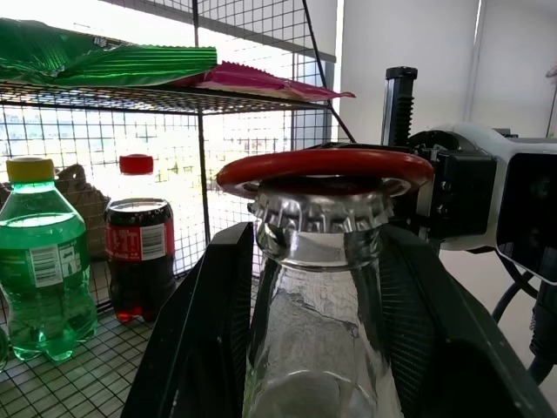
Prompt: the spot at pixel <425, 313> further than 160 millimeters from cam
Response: No.

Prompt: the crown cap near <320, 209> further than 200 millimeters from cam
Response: No.

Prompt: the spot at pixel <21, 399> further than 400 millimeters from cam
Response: No.

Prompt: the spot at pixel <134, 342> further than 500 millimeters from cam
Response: No.

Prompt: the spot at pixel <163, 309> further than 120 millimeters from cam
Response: No.

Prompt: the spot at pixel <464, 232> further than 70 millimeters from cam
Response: Yes.

